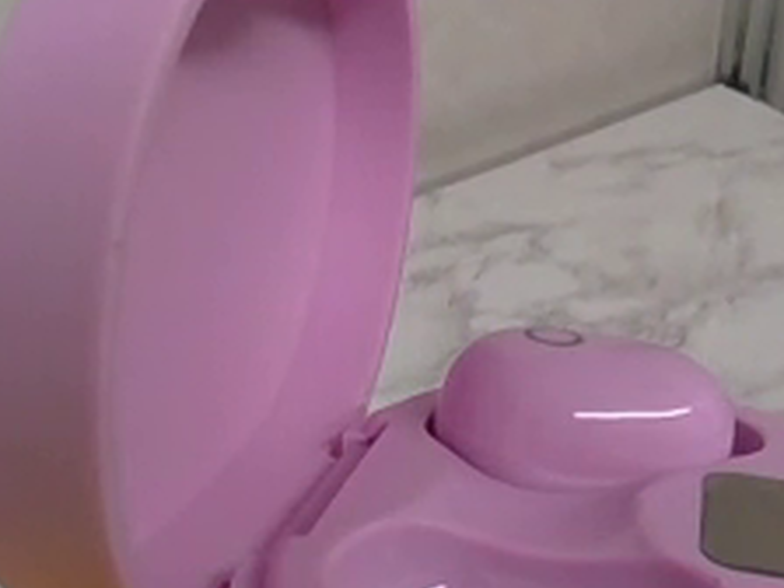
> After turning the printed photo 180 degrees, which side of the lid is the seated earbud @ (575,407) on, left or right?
left
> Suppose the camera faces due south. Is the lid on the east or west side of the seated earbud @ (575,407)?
east
